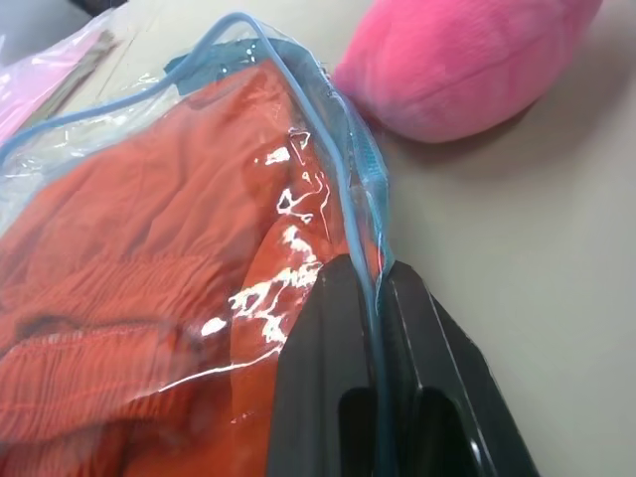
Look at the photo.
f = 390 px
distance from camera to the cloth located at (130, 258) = 137mm
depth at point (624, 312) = 93mm
